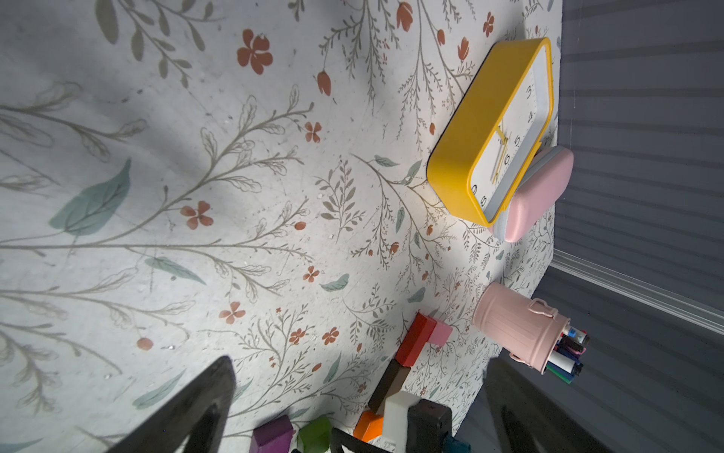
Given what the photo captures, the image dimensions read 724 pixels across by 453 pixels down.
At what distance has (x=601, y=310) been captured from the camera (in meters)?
0.67

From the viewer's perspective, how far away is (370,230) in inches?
8.29

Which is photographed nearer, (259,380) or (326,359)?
(259,380)

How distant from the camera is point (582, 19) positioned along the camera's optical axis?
333mm

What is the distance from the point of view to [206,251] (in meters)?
0.14

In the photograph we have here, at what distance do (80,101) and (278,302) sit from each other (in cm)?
13.1

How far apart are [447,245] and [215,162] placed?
254 mm

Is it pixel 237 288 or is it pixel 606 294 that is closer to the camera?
pixel 237 288

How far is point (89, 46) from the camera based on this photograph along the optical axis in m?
0.09

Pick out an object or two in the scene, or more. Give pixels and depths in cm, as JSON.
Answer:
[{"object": "red block", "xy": [415, 339], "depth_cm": 30.1}, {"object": "pink block", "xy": [442, 332], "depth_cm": 33.7}]

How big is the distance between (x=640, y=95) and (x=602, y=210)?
27.2 cm

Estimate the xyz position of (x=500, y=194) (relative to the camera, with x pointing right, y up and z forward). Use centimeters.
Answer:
(14.8, 3.1, 26.9)

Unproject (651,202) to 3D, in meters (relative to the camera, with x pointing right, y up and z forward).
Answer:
(0.528, 0.042, 0.460)

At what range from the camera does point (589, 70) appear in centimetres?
37.1

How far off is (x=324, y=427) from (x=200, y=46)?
28.7 cm

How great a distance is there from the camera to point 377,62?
164 mm

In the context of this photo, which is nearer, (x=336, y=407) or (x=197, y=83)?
(x=197, y=83)

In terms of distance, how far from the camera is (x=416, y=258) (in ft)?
0.88
